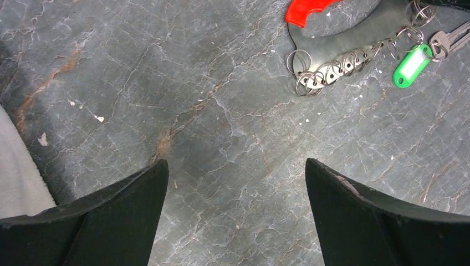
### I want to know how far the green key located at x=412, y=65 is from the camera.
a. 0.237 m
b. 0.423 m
a

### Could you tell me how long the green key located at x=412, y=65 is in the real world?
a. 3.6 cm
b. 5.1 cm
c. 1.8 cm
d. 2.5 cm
b

